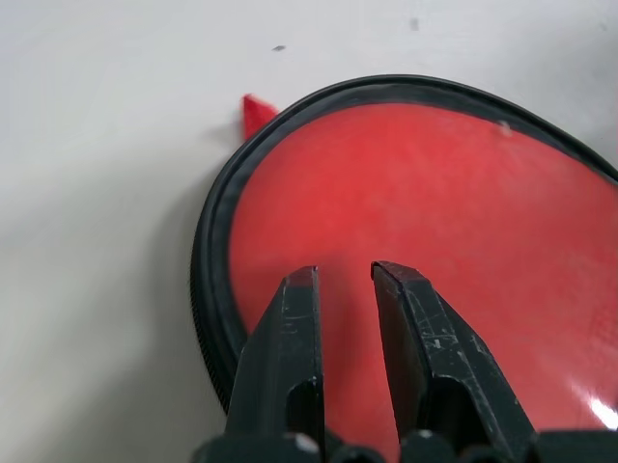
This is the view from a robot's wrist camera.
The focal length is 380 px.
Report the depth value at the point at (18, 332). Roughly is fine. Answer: approximately 5 inches
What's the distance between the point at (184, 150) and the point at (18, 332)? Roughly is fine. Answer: approximately 3 inches
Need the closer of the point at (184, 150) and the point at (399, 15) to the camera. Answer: the point at (184, 150)
